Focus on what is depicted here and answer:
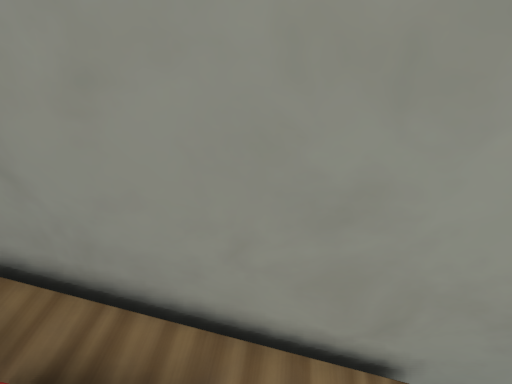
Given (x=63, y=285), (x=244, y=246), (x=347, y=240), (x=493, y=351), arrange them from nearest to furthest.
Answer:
(x=347, y=240) → (x=244, y=246) → (x=493, y=351) → (x=63, y=285)

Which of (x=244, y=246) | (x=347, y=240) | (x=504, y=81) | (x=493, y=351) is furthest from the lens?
(x=493, y=351)

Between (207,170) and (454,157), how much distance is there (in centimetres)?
15.9

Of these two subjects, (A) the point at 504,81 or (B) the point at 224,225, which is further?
(B) the point at 224,225

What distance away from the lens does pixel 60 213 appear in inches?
10.15

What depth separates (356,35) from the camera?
133mm

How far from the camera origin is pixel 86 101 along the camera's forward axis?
178 mm

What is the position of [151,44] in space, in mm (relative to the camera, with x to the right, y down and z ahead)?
(-57, -80, 149)

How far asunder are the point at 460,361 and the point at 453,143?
320mm

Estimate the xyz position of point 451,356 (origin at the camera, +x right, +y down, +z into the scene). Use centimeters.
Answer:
(23.4, 19.6, 33.0)

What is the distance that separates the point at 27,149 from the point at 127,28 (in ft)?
0.449

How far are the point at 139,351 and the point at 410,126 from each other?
0.332m

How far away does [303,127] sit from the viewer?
0.551ft

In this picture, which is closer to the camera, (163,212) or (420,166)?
(420,166)

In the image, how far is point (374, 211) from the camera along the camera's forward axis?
203mm

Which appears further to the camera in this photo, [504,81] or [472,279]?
[472,279]

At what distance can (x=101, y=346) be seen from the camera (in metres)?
0.294

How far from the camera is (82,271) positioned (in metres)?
0.324

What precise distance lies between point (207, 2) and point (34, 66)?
11.7 centimetres

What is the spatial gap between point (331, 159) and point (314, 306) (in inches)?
7.48

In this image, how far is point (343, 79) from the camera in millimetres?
147

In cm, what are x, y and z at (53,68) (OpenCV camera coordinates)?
(-12.2, -7.4, 16.6)

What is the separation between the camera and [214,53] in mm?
148
